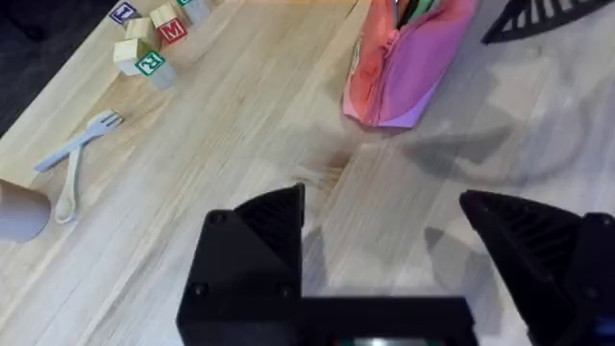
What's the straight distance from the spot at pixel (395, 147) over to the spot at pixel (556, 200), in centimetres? Approximately 15.0 centimetres
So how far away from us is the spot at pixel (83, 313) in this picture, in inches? Approximately 13.6 inches
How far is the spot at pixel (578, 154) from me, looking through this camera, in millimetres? Approximately 326 millimetres
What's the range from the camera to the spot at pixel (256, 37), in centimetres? Approximately 43.6 centimetres
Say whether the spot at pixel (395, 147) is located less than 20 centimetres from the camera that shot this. No
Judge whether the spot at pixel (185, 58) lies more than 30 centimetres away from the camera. Yes
